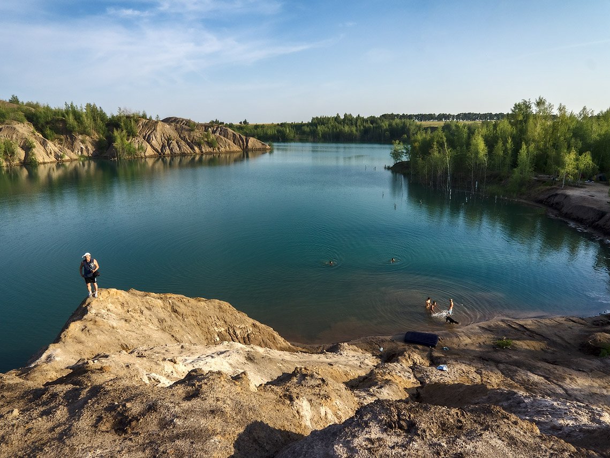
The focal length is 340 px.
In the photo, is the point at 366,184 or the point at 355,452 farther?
the point at 366,184

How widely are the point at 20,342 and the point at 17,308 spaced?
15.7 ft

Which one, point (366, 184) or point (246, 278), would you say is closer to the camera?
point (246, 278)

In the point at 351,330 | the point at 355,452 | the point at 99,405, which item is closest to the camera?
the point at 355,452

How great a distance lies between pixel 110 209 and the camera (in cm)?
5075

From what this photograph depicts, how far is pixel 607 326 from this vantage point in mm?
21838

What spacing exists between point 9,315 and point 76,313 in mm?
12519

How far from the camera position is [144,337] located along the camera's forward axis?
14.8m

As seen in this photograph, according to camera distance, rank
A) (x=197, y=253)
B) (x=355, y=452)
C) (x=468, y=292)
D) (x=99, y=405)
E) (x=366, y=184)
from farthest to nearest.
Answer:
(x=366, y=184), (x=197, y=253), (x=468, y=292), (x=99, y=405), (x=355, y=452)

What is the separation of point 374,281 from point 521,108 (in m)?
68.8

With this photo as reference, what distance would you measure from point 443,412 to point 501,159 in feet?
243

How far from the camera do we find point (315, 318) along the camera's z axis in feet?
78.8

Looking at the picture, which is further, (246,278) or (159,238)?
(159,238)

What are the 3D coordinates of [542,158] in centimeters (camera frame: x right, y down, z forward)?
(4646, -1375, 6723)

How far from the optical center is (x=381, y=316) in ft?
79.6

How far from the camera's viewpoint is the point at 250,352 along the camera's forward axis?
47.3ft

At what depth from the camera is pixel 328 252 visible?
34570mm

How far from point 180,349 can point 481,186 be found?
71.5m

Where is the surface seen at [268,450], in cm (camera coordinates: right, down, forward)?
(-78, 473, 722)

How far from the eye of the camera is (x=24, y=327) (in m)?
21.3

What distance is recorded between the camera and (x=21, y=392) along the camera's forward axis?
8189 millimetres

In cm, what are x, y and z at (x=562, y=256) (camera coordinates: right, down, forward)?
(2680, 285, 3582)

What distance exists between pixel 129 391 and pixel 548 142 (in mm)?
80313
